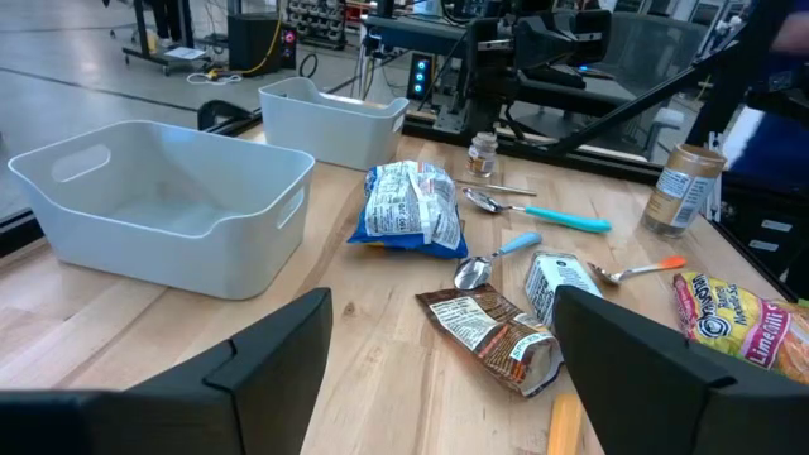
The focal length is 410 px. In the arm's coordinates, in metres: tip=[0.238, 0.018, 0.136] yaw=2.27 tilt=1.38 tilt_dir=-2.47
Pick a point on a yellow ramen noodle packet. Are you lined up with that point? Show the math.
Yellow ramen noodle packet: at (754, 327)
Spot straight below the gripper: below the image
Error right in the image ≈ 0.275 m
Error up in the image ≈ 0.149 m
Image right, in the arm's axes = (cos(yaw), sin(yaw)) = (cos(2.27), sin(2.27)) = (-0.644, 0.765)
Image up, in the arm's axes = (-sin(yaw), cos(yaw)) = (-0.765, -0.644)
Move = error right × image right + error up × image up = 0.275 × (-0.644, 0.765) + 0.149 × (-0.765, -0.644) = (-0.291, 0.114) m
Goal = tip + move = (0.238, 0.018) + (-0.291, 0.114) = (-0.053, 0.132) m
Distance to move = √((-0.291)² + 0.114²) = 0.313 m
Lined up (within 0.02 m)? 0.313 ≥ 0.02, so no
